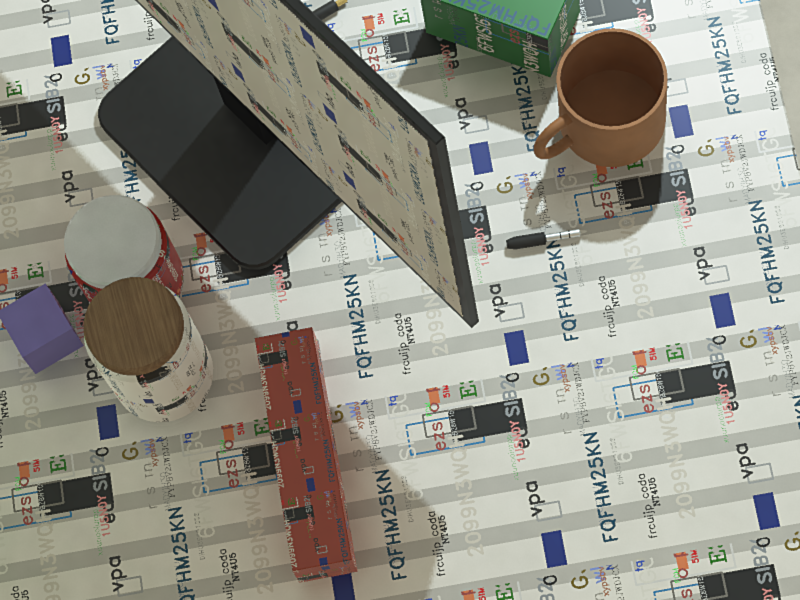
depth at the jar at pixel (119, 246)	6.4 ft
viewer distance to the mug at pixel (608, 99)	6.8 ft
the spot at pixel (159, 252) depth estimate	6.4 ft
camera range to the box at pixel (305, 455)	6.4 ft
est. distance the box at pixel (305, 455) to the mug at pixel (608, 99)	1.3 ft
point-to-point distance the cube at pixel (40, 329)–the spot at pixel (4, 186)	0.5 ft
